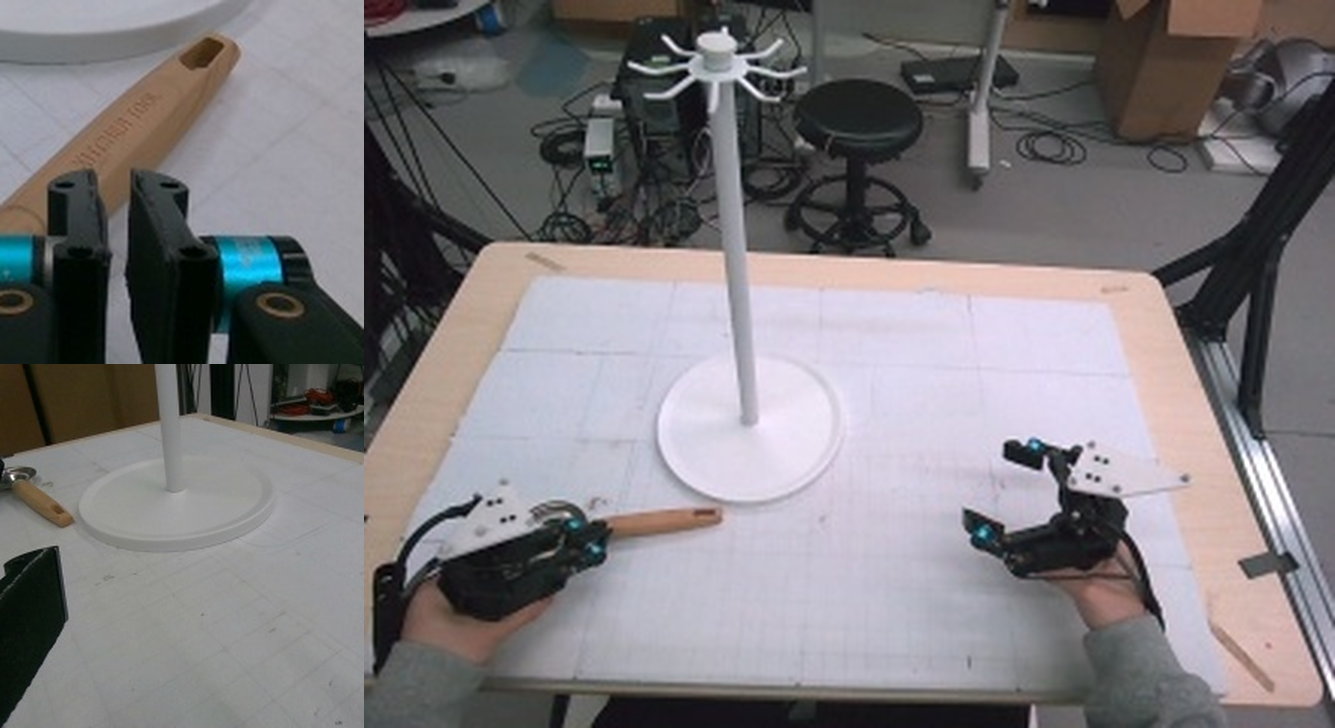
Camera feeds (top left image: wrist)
> Straight-line distance, the handle at column 144, row 116 to point column 74, row 43?
Around 0.049 m
> Is the distance from the camera to the handle at column 144, row 116 greater than the distance to point column 8, row 211? (yes/no)
Yes
> camera to point column 282, row 312 distance pls
Around 0.067 m
> What's the camera's distance to point column 131, row 114?
Around 0.151 m
> In this picture, how far from the camera is point column 124, row 162?
Around 0.138 m
> For this image, determine the depth of point column 33, row 6.
Around 0.184 m
> How far does point column 282, row 312 sit from point column 8, row 211?
Around 0.065 m
